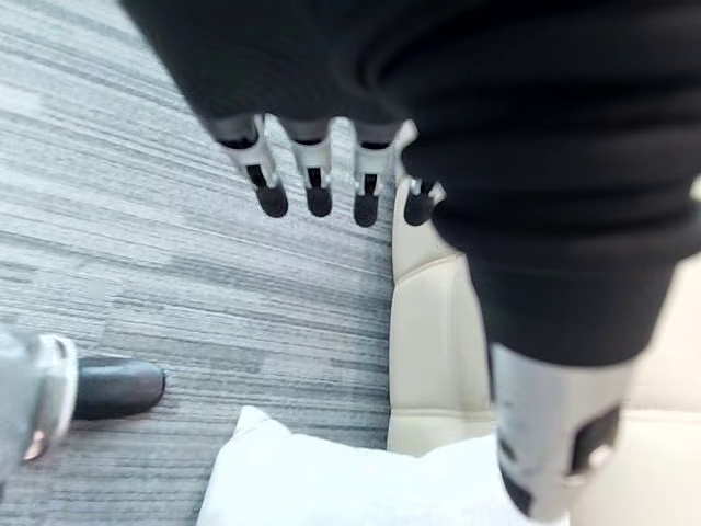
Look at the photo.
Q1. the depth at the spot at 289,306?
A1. 51.7 centimeters

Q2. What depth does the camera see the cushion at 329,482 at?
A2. 28.1 centimeters

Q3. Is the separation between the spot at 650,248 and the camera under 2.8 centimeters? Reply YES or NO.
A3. NO

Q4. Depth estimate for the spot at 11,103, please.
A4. 43.9 centimeters

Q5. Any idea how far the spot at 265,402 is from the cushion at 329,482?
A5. 21.1 centimeters

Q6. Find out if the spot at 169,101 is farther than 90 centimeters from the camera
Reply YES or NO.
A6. NO

